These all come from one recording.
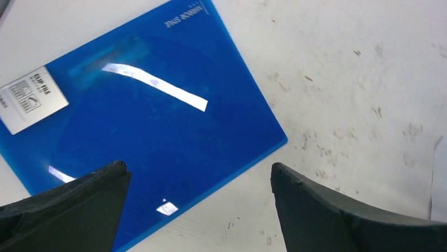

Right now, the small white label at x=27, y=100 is 25 centimetres from the gripper tips.
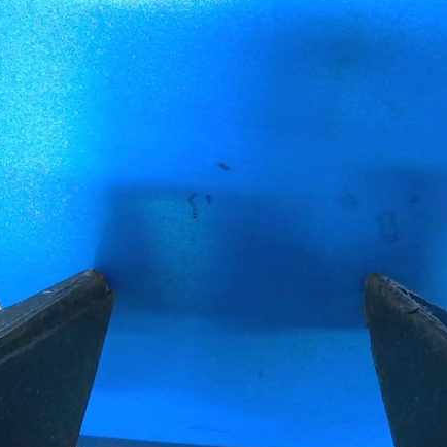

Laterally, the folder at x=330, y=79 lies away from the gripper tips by 3 centimetres right.
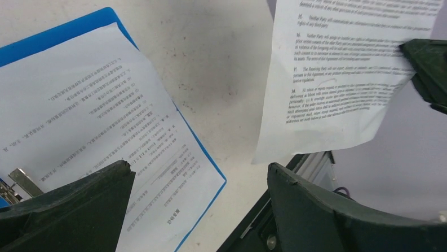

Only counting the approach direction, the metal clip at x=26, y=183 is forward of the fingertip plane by 4 centimetres.
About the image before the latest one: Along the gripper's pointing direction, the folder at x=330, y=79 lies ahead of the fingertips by 3 centimetres.
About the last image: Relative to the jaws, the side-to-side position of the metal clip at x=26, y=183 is 18 centimetres left.
